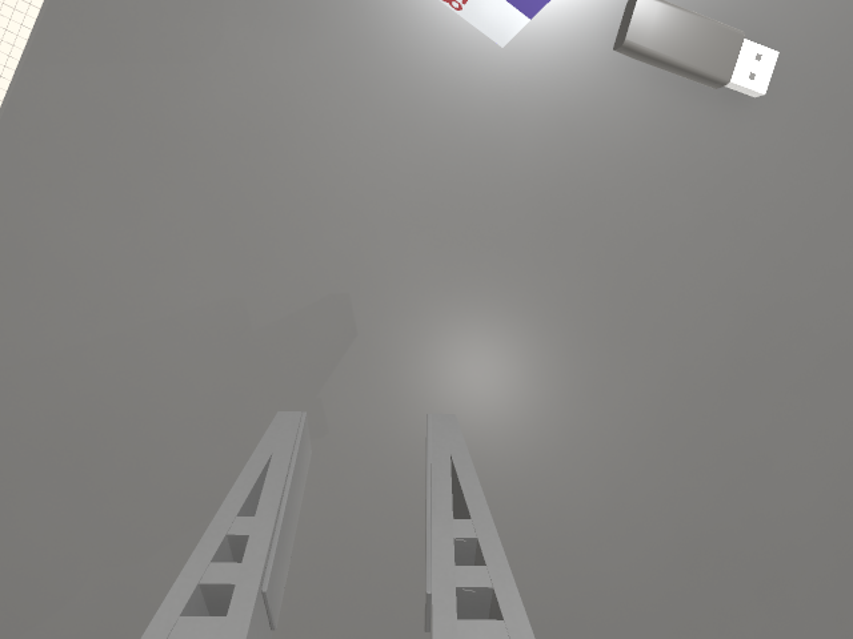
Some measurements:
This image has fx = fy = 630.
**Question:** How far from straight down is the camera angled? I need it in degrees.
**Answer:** 12

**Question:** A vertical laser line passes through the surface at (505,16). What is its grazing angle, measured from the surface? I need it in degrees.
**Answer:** 0

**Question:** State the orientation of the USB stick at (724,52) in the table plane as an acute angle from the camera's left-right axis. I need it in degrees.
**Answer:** 16

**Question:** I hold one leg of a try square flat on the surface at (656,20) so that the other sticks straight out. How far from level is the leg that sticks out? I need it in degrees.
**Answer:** 90

